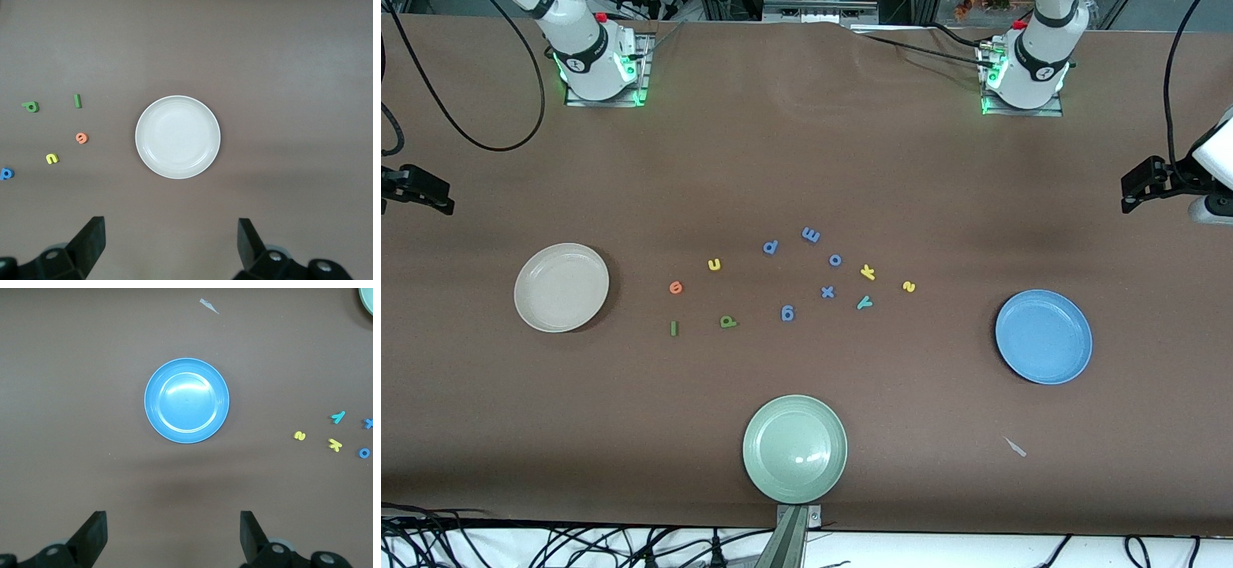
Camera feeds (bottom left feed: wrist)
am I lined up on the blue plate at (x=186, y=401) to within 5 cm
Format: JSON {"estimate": false}
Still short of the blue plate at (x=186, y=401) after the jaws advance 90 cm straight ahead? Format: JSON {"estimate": false}
